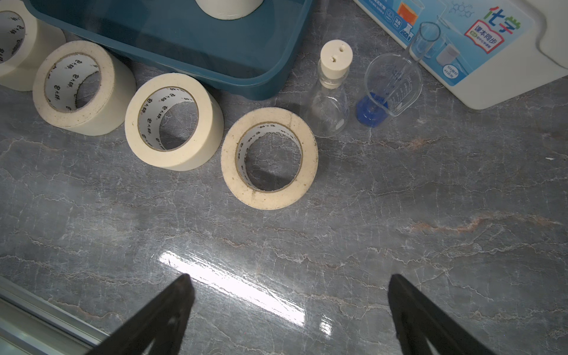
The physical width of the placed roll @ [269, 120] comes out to 11.7 cm.
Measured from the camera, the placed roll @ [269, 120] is 24.5 cm away.
